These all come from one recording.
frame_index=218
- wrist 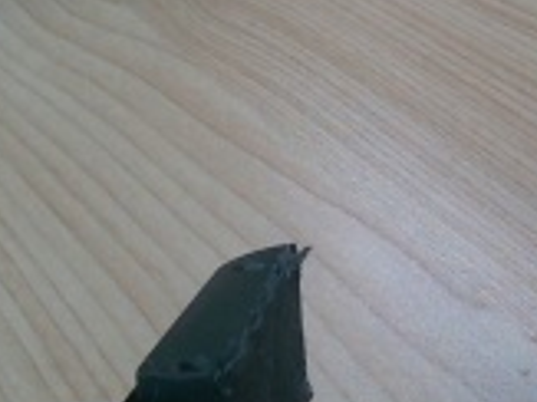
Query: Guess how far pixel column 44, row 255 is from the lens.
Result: From the lens, pixel column 44, row 255 is about 19.3 centimeters away.
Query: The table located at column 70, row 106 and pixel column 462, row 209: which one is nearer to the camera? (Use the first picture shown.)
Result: From the camera's viewpoint, the closer of the table located at column 70, row 106 and pixel column 462, row 209 is pixel column 462, row 209.
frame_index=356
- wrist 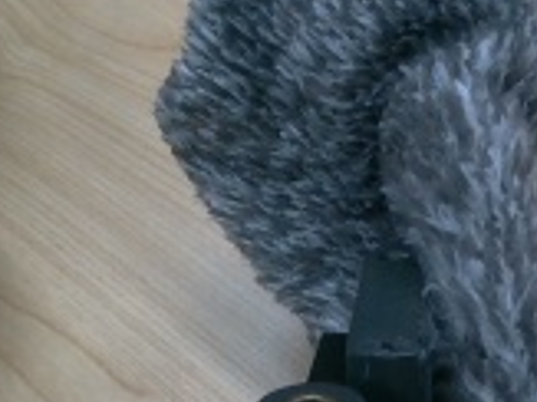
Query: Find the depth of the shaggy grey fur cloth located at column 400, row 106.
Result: In this image, the depth of the shaggy grey fur cloth located at column 400, row 106 is roughly 9.6 centimeters.
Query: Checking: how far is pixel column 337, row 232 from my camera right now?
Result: Measured from the camera, pixel column 337, row 232 is 11.8 centimeters away.
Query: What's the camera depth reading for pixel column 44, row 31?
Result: Relative to the camera, pixel column 44, row 31 sits at a depth of 29.6 centimeters.
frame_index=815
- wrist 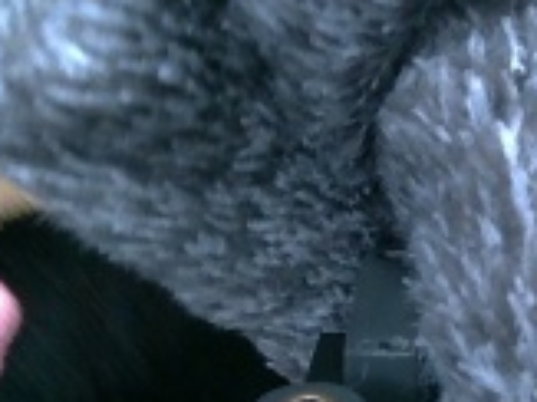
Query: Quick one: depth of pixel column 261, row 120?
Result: The photo places pixel column 261, row 120 at a depth of 9.6 centimeters.
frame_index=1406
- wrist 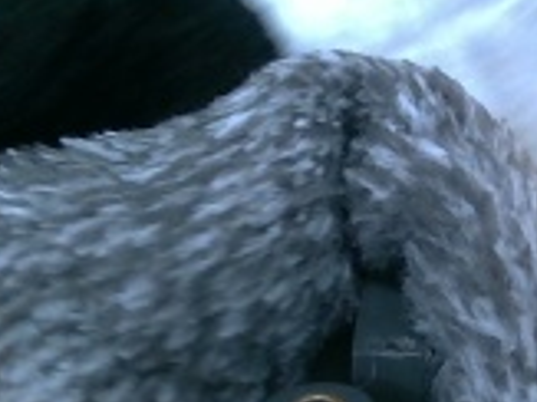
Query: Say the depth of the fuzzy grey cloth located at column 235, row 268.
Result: The estimated depth of the fuzzy grey cloth located at column 235, row 268 from the camera is 9.6 centimeters.
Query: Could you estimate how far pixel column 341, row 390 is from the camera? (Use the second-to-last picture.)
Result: Pixel column 341, row 390 sits 7.4 centimeters from the camera.
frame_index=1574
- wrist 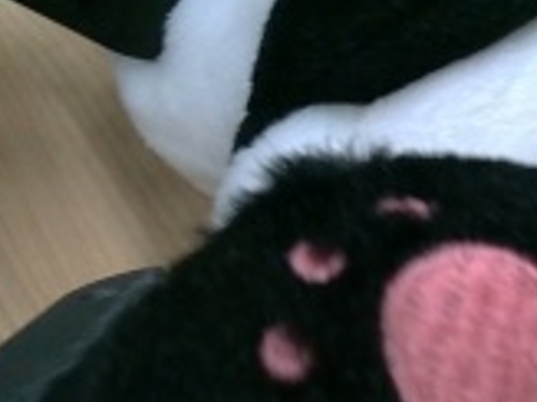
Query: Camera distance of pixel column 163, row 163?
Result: The z-distance from the camera to pixel column 163, row 163 is 24.6 centimeters.
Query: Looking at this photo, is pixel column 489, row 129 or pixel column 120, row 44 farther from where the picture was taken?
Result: Of pixel column 489, row 129 and pixel column 120, row 44, the more remote from the camera is pixel column 120, row 44.
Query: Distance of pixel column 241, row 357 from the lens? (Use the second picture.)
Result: Pixel column 241, row 357 appears at a camera distance of 19.0 centimeters.
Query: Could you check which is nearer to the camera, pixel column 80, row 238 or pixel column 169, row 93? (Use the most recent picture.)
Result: For pixel column 80, row 238 versus pixel column 169, row 93, closer to the camera is pixel column 169, row 93.
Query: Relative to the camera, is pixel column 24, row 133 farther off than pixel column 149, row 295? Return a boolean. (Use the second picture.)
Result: true
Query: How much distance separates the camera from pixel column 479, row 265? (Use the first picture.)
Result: From the lens, pixel column 479, row 265 is about 15.5 centimeters away.
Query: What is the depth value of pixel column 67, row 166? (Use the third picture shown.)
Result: The camera is separated from pixel column 67, row 166 by 9.9 centimeters.
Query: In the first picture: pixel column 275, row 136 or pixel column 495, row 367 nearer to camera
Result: When pixel column 275, row 136 and pixel column 495, row 367 are compared by distance to the camera, the closer is pixel column 495, row 367.
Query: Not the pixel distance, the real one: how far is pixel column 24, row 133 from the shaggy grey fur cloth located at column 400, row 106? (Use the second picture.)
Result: The shaggy grey fur cloth located at column 400, row 106 lies at a distance from pixel column 24, row 133 of about 19.4 centimeters.
